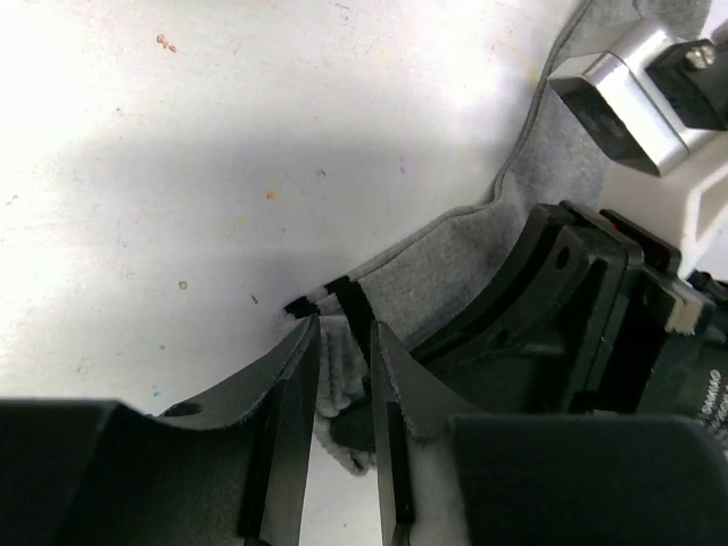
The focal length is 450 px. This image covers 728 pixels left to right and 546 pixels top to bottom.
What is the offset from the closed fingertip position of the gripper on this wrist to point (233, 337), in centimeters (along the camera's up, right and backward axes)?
(-0.5, -4.2, -1.5)

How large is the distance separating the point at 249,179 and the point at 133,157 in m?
0.037

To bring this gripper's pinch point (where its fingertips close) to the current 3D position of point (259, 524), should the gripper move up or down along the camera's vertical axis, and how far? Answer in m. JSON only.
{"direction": "down", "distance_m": 0.025}

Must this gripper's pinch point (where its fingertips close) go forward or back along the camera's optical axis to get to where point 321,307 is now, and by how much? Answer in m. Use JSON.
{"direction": "forward", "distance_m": 0.027}

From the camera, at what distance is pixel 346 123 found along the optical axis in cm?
16.8

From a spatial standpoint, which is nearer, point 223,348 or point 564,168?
point 223,348

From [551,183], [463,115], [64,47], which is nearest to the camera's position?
[64,47]

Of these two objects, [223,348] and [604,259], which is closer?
[604,259]

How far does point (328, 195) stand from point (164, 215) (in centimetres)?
5.9

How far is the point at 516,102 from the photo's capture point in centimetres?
20.9

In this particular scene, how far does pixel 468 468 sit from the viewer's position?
0.035 metres

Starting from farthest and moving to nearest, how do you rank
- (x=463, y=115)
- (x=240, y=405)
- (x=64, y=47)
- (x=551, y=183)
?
(x=551, y=183) > (x=463, y=115) > (x=64, y=47) > (x=240, y=405)

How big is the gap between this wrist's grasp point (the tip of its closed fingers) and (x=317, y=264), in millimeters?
36

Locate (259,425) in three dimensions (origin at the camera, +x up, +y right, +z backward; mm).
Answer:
(-26, -17, -76)

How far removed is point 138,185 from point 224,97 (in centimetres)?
4.0

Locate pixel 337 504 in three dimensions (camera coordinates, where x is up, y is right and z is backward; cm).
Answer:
(-10.7, -1.2, -20.7)

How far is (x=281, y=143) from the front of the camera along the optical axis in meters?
0.158

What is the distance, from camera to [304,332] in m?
0.129

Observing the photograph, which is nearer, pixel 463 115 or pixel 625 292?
pixel 625 292

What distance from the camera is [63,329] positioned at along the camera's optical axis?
0.136 metres

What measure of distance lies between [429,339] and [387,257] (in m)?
0.038

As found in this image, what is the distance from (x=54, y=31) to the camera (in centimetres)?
12.0

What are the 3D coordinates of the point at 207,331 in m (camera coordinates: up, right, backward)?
(-0.020, -0.056, -0.159)

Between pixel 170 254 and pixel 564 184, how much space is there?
0.639 ft

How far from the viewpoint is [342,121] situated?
0.168 meters

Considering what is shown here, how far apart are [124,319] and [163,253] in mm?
25

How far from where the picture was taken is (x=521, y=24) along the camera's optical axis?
20.0cm
